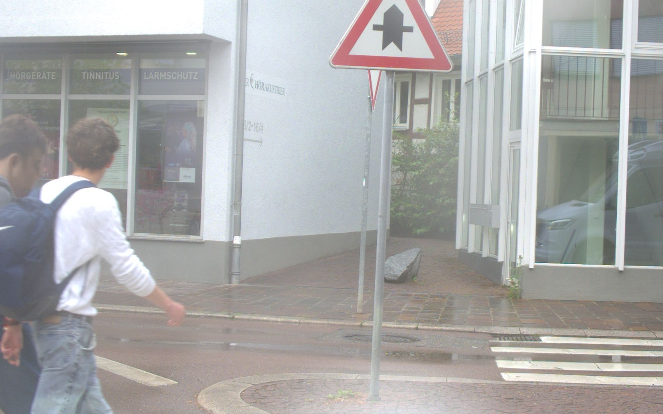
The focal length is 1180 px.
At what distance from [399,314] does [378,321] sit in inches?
27.7

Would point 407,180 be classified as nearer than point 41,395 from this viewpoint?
No

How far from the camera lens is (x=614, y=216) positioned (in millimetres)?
17620

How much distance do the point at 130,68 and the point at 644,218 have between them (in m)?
8.91

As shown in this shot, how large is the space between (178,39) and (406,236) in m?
11.1

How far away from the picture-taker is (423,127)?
29.1 meters

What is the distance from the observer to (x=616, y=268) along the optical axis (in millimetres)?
16267

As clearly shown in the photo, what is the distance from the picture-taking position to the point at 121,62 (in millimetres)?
18564

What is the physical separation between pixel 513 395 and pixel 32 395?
4.79m

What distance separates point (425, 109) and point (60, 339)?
82.2 feet

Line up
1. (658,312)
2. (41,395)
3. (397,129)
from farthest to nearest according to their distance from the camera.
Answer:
(397,129), (658,312), (41,395)

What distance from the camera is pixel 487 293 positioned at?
55.0 feet

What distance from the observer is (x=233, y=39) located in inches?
642

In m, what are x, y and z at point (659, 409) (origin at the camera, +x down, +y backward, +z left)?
(1.42, -8.17, -2.28)

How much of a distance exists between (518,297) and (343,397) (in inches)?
319

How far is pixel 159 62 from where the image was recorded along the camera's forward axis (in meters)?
18.4

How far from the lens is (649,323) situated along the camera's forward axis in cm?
1621

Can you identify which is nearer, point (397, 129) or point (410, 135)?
point (397, 129)

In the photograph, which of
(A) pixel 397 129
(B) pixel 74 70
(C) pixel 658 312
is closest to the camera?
(C) pixel 658 312

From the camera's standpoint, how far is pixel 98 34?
16279 millimetres

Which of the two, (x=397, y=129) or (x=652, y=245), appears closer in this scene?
(x=652, y=245)

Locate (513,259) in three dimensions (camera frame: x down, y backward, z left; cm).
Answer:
(82, -1734, -270)

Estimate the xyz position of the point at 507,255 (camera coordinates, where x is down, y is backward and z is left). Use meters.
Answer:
(0.82, -18.58, -2.79)
